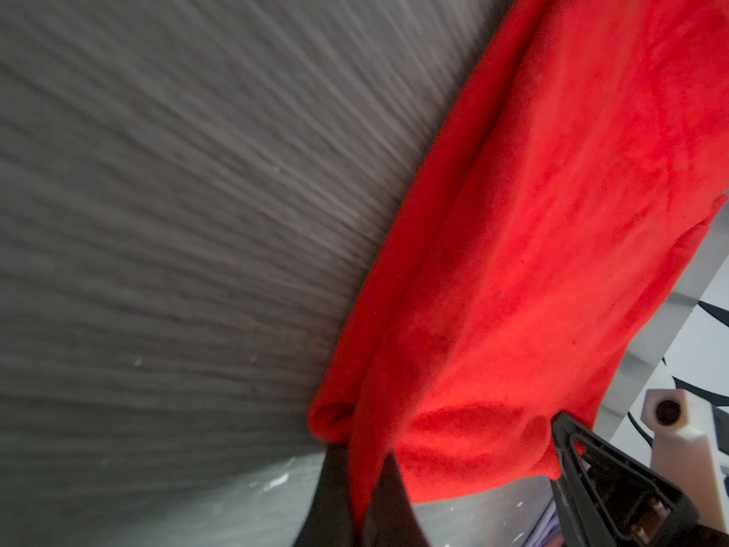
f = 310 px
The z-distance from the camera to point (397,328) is 8.4 cm.
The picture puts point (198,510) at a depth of 7.6 cm.
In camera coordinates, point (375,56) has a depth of 5.6 cm.
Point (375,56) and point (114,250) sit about 5.4 cm from each other.
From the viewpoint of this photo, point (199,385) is 6.3 cm away.
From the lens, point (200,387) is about 6.4 cm away.
